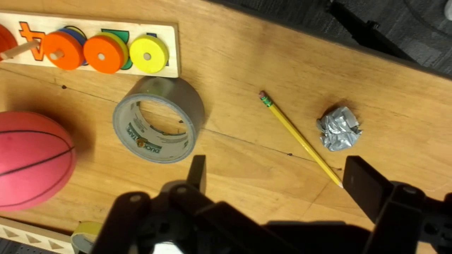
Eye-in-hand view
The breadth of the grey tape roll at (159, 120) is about eighty-seven millimetres.
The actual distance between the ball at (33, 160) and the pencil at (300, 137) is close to two hundred ninety-one millimetres.
